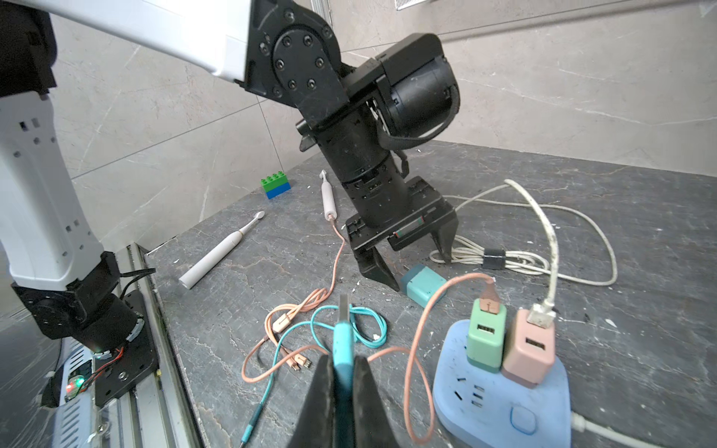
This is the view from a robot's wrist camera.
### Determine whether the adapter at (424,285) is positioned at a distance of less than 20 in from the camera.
Yes.

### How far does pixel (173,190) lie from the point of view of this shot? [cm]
I'd say 64.5 cm.

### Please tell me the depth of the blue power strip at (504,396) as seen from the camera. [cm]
It's about 20.9 cm away.

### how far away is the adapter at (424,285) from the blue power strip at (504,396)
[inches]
approx 5.0 in

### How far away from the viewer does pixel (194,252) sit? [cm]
Roughly 53.0 cm from the viewpoint.

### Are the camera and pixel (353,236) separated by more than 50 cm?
No.

